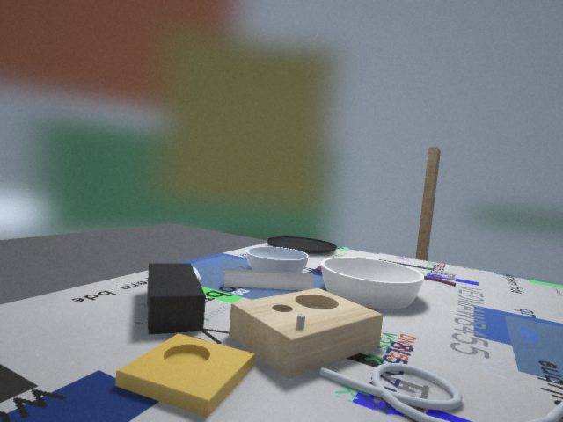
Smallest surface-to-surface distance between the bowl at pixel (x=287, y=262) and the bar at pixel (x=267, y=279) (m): 0.016
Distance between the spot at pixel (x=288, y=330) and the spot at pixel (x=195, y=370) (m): 0.067
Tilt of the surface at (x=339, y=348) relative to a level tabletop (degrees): 90
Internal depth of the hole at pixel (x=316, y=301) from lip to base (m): 0.011
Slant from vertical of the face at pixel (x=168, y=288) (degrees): 90
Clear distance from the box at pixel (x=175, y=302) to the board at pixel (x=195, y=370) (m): 0.022
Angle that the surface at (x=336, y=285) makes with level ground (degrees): 72
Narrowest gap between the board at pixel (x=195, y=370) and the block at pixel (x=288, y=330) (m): 0.011
